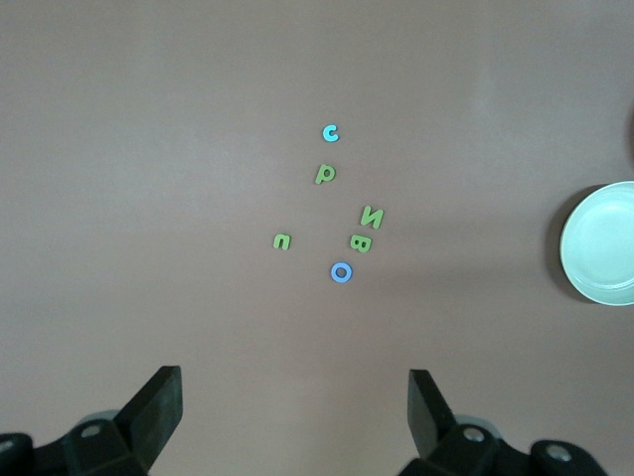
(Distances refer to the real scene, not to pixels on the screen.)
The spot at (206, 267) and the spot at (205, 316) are 0.08 m apart.
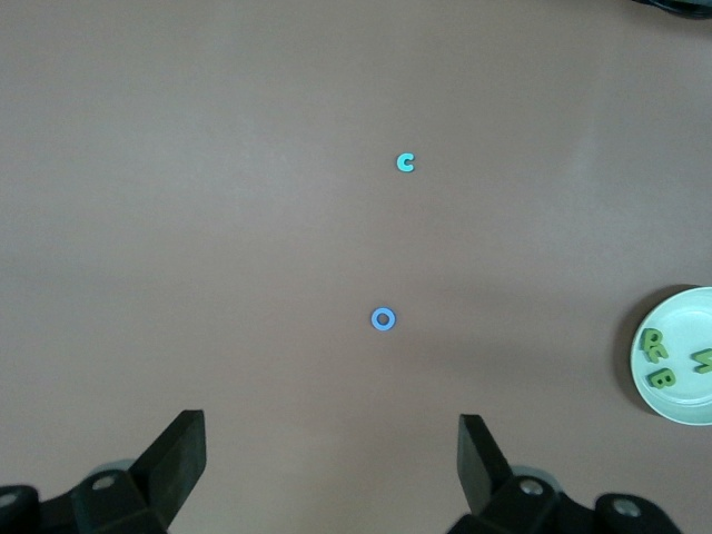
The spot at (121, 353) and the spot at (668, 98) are 0.85 m apart.
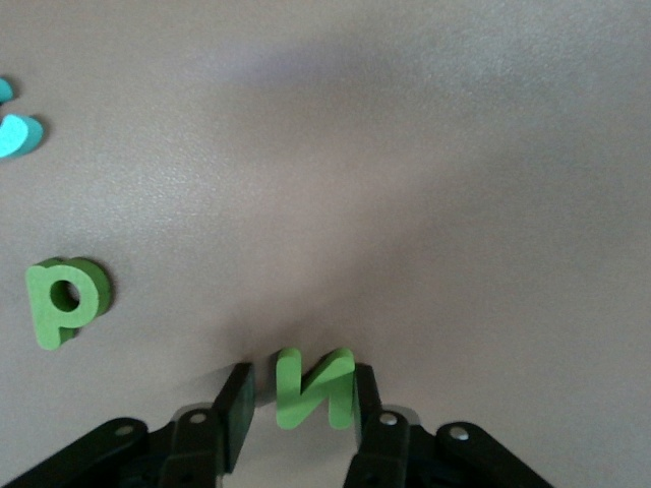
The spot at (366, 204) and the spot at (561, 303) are 0.09 m apart.
